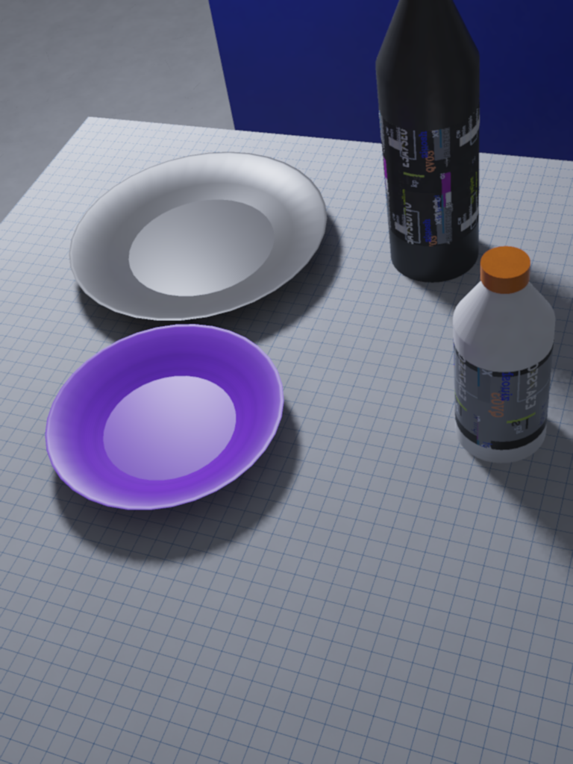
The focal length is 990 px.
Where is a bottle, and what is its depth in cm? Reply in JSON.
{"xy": [503, 360], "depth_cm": 62.6}
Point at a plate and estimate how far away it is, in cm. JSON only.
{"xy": [164, 417], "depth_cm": 77.2}
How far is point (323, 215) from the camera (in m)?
0.88
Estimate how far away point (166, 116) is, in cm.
223.3
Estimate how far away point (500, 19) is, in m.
1.21
